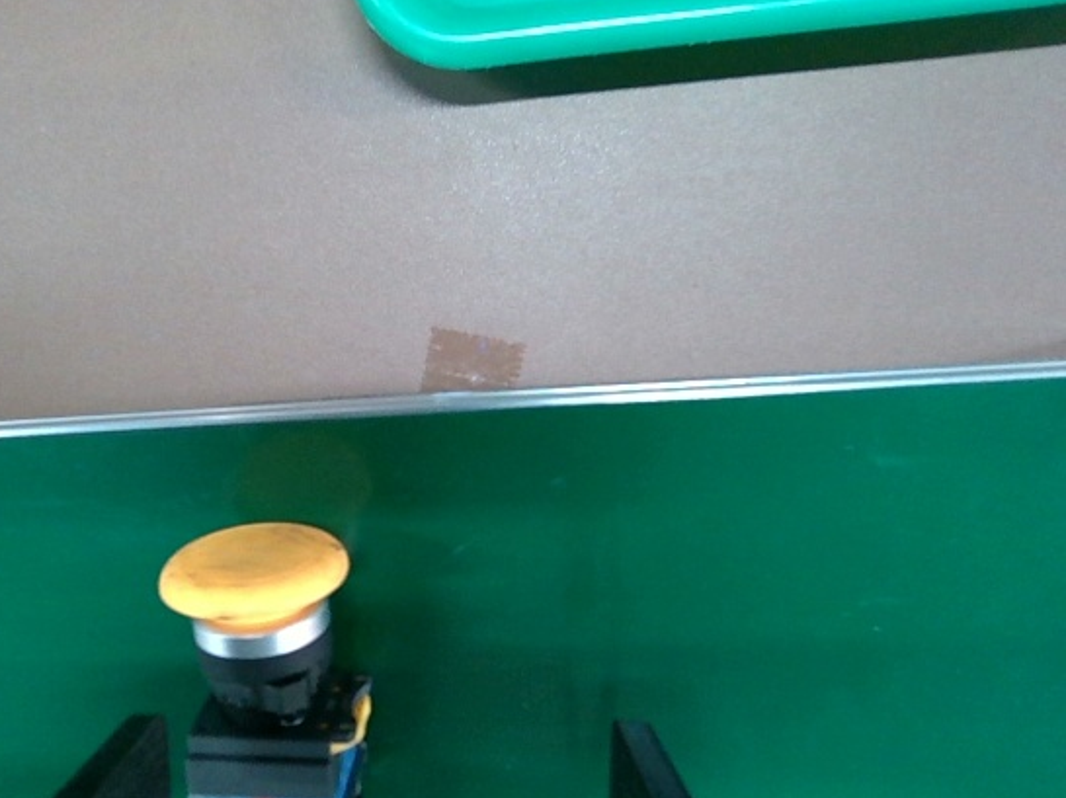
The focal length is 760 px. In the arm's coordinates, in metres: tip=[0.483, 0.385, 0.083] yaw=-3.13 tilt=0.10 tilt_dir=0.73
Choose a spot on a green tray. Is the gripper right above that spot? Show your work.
Green tray: pixel (451, 32)
Where the gripper would land: (406, 697)
Offset right in the picture ≈ 0.010 m
Offset up in the picture ≈ 0.163 m
Picture right, in the arm's axes = (cos(yaw), sin(yaw)) = (cos(-3.13), sin(-3.13)) = (-1.000, -0.012)
Picture up, in the arm's axes = (-sin(yaw), cos(yaw)) = (0.012, -1.000)
Move = offset right * picture right + offset up * picture up = 0.010 * (-1.000, -0.012) + 0.163 * (0.012, -1.000) = (-0.008, -0.163) m
Goal = tip + move = (0.483, 0.385) + (-0.008, -0.163) = (0.475, 0.222) m
Distance to move = sqrt((-0.008)^2 + (-0.163)^2) = 0.163 m
Lined up (within 0.02 m)? 0.163 >= 0.02, so no
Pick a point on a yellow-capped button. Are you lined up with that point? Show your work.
Yellow-capped button: pixel (252, 578)
Where the gripper would land: (406, 697)
Offset right in the picture ≈ -0.030 m
Offset up in the picture ≈ 0.036 m
Picture right, in the arm's axes = (cos(yaw), sin(yaw)) = (cos(-3.13), sin(-3.13)) = (-1.000, -0.012)
Picture up, in the arm's axes = (-sin(yaw), cos(yaw)) = (0.012, -1.000)
Move = offset right * picture right + offset up * picture up = -0.030 * (-1.000, -0.012) + 0.036 * (0.012, -1.000) = (0.030, -0.036) m
Goal = tip + move = (0.483, 0.385) + (0.030, -0.036) = (0.513, 0.349) m
Distance to move = sqrt(0.030^2 + (-0.036)^2) = 0.047 m
Lined up (within 0.02 m)? 0.047 >= 0.02, so no
